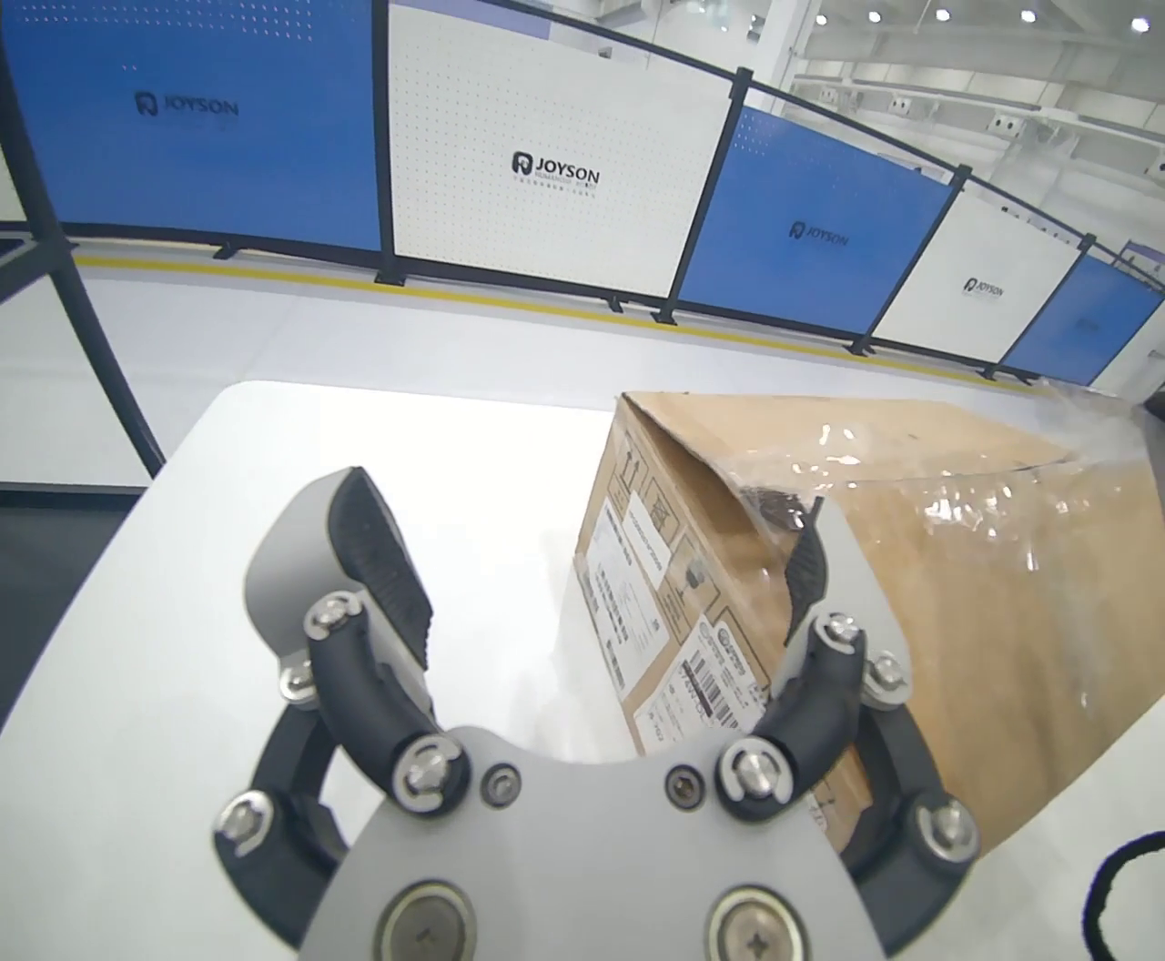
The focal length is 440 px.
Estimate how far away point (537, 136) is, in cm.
184.9
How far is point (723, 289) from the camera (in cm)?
255.0
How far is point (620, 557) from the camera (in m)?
0.275
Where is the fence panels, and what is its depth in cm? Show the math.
Position in the image: (555, 138)
Edge pixels: (389, 123), (705, 185)
Apparent size = sqrt((705 - 389)^2 + (185 - 123)^2) = 322 px
True size ≈ 146.1 cm
Depth = focal length * true size / apparent size = 440 * 146.1 / 322 = 199.6 cm
